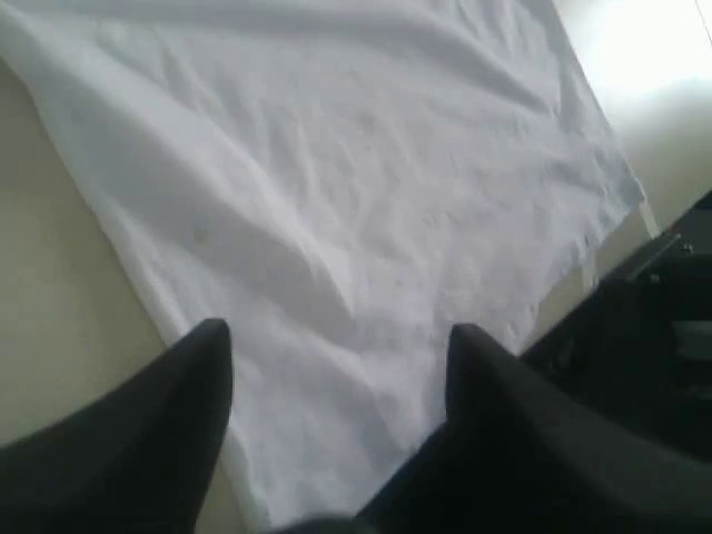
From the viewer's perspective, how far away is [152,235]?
0.896ft

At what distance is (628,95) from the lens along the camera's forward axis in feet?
1.873

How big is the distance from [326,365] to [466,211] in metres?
0.163

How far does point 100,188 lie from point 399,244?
0.605ft

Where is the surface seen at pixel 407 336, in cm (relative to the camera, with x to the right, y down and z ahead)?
(3.5, 6.1, 35.5)

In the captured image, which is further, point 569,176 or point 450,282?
point 569,176

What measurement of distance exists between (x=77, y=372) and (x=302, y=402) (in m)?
0.117

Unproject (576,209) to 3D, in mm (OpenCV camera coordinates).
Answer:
(198, -29, 487)

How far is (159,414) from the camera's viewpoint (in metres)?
0.077

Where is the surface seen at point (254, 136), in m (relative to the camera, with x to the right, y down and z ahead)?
(-0.057, -0.061, 0.315)

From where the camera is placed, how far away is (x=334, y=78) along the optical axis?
355 millimetres

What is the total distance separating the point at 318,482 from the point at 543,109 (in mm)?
357

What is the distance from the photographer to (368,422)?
330 mm

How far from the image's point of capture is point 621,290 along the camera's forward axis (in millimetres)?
476

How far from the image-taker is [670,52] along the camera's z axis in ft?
2.109

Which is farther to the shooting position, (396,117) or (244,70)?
(396,117)

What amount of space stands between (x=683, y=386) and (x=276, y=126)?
0.435 metres

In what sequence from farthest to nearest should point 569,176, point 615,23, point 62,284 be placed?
point 615,23, point 569,176, point 62,284

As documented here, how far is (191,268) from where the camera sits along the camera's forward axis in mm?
282

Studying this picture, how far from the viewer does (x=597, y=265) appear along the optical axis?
494mm

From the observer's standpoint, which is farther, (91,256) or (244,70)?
(244,70)

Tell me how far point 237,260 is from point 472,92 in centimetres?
24.2

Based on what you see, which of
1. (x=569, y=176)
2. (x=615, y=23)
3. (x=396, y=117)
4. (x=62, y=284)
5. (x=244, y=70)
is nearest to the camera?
(x=62, y=284)
